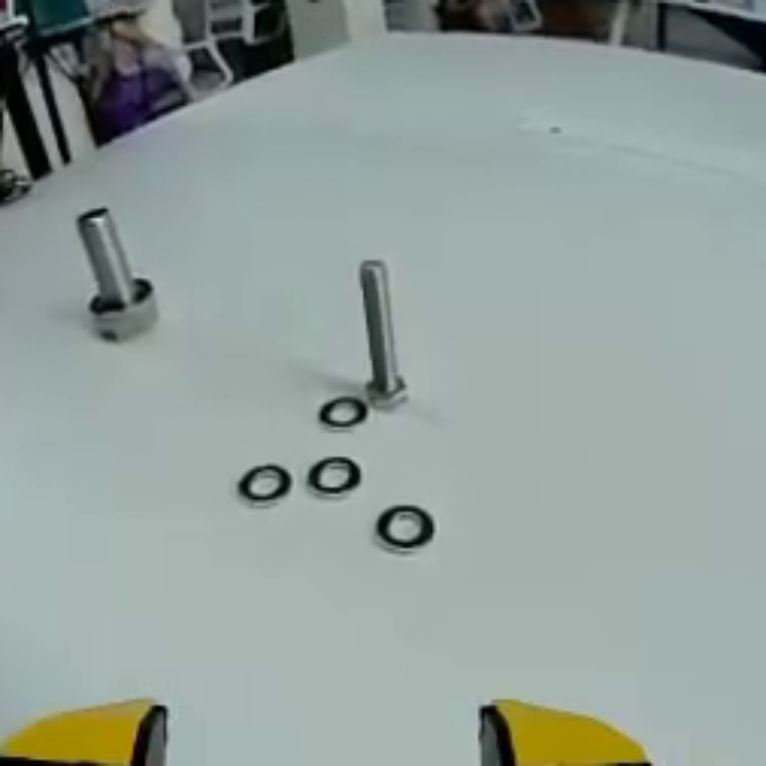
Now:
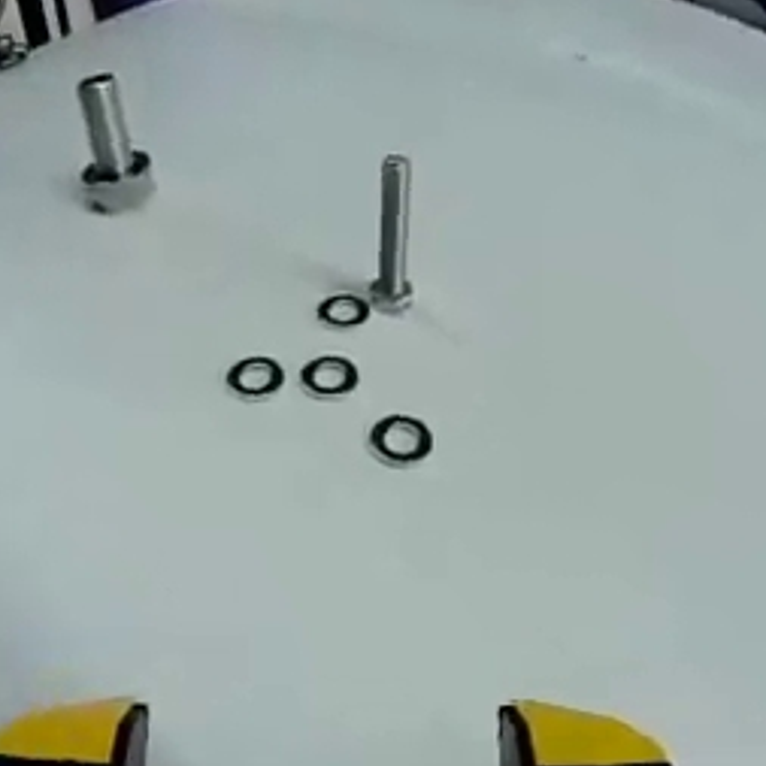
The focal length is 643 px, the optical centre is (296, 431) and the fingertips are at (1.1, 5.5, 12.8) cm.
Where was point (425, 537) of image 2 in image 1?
[429, 616]
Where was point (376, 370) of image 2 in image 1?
[378, 466]
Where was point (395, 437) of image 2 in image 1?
[398, 526]
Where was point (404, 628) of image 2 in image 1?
[414, 701]
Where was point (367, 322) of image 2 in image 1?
[366, 421]
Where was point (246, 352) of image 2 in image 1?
[255, 462]
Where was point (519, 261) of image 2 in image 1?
[505, 342]
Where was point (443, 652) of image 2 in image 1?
[452, 719]
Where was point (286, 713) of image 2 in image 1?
out of view
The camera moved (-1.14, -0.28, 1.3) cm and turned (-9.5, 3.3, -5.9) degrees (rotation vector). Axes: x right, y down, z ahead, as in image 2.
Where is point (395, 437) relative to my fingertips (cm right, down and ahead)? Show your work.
Match in image 1: (398, 526)
Lens distortion: small
Corrected for the turn = (398, 526) rotated by (9.5, -3.3, 5.9) degrees = (355, 426)
Shift in x = 355 − 395 = -40 px
Pixels from centre = 355 − 296 = 59 px
Depth = (focal length × move right − pixels from centre × move ahead) / shift = (643 × (-1.14) − 59 × 1.3) / (-40) = (-733.02 − 76.7) / (-40) = -809.72 / (-40) = 20.2 cm
Right of the camera = (x − centre x) × depth / focal length = (395 − 296) × 20.2 / 643 = 3.1 cm
Down from the camera = (y − centre y) × depth / focal length = (437 − 431) × 20.2 / 643 = 0.2 cm
From the fingertips = (right, down, depth) − fingertips = (3.1, 0.2, 20.2) − (1.1, 5.5, 12.8) = (2.0, -5.3, 7.4) cm
Between the fingers? no
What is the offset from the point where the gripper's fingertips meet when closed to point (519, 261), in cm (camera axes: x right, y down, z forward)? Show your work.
Match in image 1: (505, 342)
Lens distortion: too large to triangulate
Depth ≈ 25.7 cm
Right of the camera ≈ 9.5 cm
Down from the camera ≈ -7.3 cm
From the fingertips = (right, down, depth) − fingertips = (9.5, -7.3, 25.7) − (1.1, 5.5, 12.8) = (8.4, -12.8, 12.9) cm
Between the fingers? no
